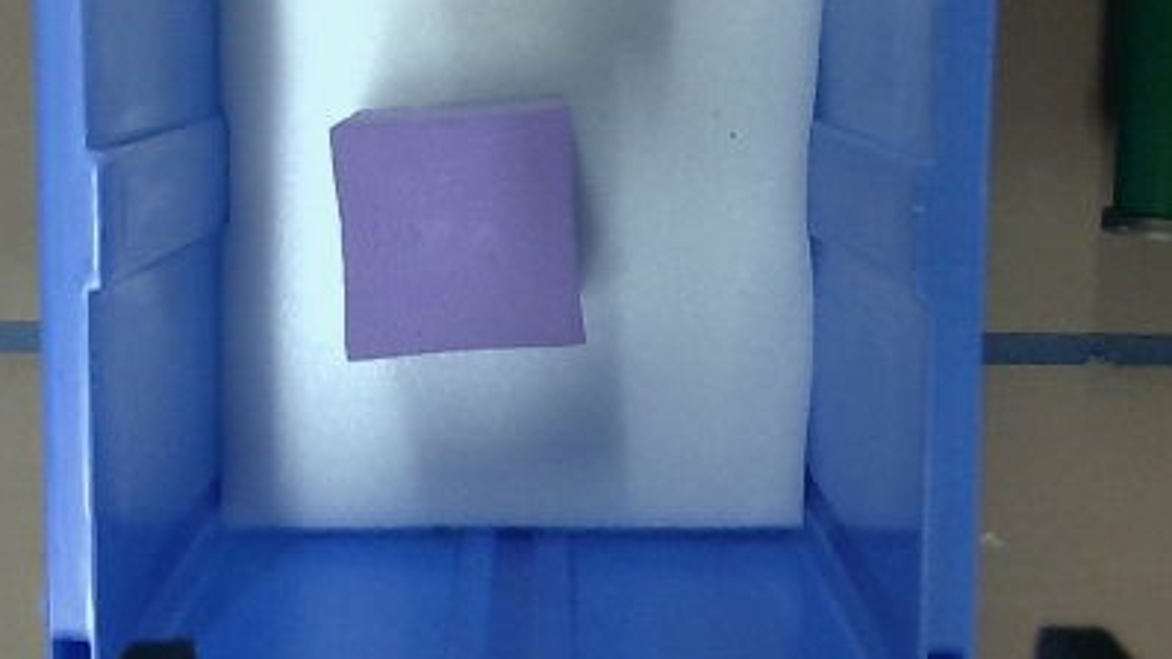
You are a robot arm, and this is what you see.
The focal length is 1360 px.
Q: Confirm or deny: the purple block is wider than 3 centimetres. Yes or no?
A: yes
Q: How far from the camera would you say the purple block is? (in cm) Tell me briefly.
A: The purple block lies at roughly 33.3 centimetres from the camera.
